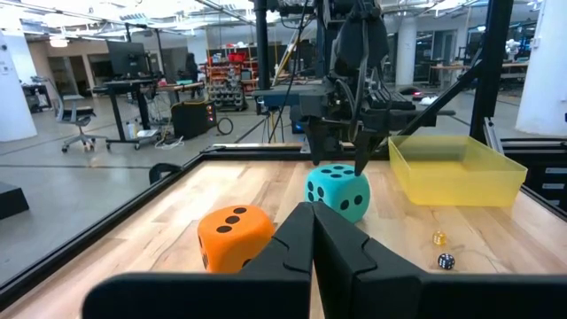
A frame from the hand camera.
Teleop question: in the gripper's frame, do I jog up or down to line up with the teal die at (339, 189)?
down
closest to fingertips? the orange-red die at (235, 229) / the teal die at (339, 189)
the orange-red die
